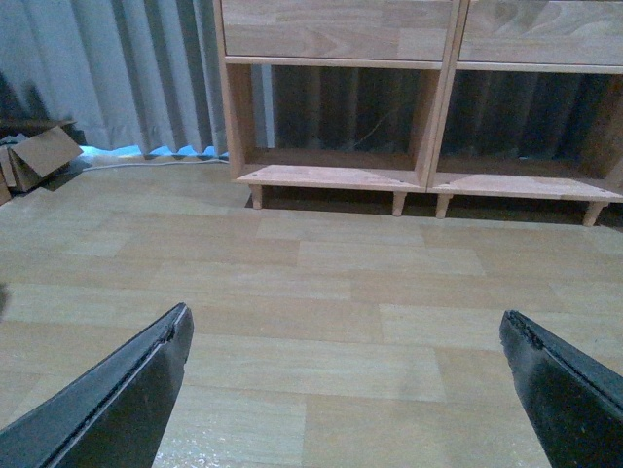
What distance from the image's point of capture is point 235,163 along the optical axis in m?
1.215

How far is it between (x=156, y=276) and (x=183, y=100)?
898 millimetres

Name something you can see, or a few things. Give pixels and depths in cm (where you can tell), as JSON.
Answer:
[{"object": "shelf", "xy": [336, 175], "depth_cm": 127.8}, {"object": "cardboard box", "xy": [39, 157]}]

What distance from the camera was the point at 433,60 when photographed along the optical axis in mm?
999

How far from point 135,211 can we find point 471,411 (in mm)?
1098

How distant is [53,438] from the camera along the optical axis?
2.35 inches

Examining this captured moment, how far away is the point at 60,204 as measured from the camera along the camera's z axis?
1.282m

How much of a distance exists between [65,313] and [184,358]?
2.958ft

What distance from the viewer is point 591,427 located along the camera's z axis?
0.073 meters

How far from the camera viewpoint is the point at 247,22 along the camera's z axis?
0.973m

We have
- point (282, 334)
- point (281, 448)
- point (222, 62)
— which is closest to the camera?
point (281, 448)

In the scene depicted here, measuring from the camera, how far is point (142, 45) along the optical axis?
4.753 ft

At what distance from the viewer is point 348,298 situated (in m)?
0.900

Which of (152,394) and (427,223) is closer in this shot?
(152,394)

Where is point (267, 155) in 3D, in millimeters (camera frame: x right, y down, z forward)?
(-160, -307, 1423)

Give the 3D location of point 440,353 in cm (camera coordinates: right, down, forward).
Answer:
(25.7, 22.6, 77.0)

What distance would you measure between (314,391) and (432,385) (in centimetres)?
21.6

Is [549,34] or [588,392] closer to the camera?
[588,392]
